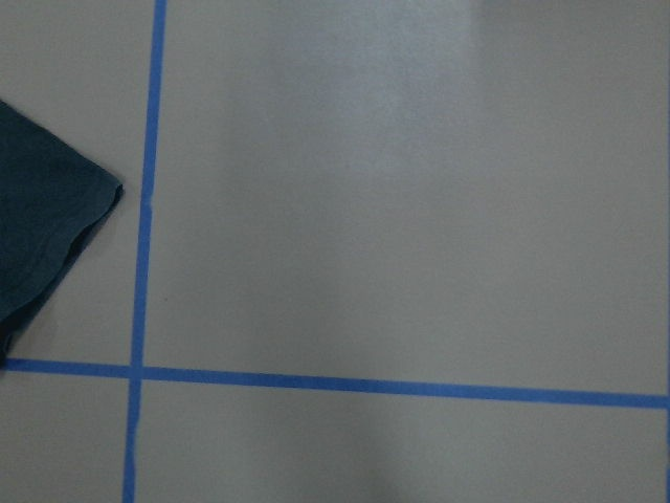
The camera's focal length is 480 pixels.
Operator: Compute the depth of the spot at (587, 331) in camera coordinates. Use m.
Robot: Approximately 0.356 metres
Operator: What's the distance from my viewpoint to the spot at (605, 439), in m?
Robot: Approximately 0.352 metres
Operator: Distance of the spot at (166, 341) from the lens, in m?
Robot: Approximately 0.374 metres
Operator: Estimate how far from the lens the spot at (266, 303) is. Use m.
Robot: Approximately 0.370 metres
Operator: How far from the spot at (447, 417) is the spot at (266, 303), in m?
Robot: Approximately 0.160 metres
